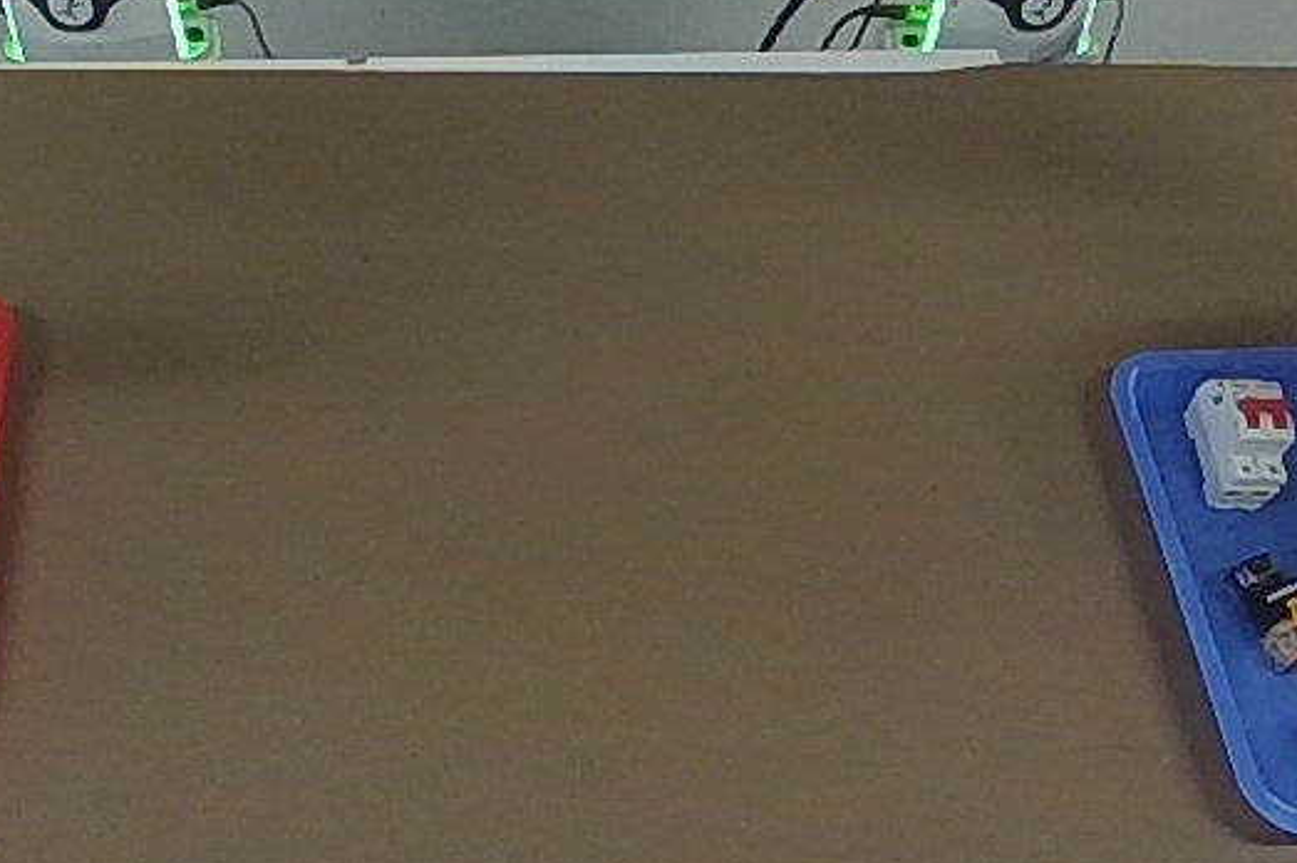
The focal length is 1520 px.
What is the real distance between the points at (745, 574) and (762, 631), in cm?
4.0
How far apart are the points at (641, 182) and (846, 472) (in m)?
0.295
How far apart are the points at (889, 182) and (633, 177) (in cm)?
19.9
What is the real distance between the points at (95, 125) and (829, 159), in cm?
58.2
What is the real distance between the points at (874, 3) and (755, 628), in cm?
73.0
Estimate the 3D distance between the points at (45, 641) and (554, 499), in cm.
33.2
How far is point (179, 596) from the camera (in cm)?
96.4
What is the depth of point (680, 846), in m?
0.877
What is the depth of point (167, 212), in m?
1.153
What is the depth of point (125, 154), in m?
1.186
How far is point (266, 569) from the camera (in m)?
0.975
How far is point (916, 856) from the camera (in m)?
0.876
